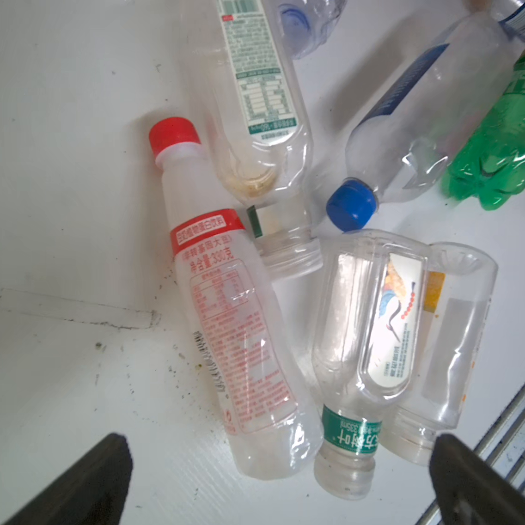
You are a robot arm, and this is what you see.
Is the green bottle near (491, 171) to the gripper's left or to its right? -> right
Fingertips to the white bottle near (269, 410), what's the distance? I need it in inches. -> 2.8 inches
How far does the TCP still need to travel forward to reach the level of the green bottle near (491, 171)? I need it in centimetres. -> 18.8 centimetres
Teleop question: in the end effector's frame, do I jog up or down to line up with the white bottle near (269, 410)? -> down
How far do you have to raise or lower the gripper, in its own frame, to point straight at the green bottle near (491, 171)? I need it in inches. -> up by 1.8 inches
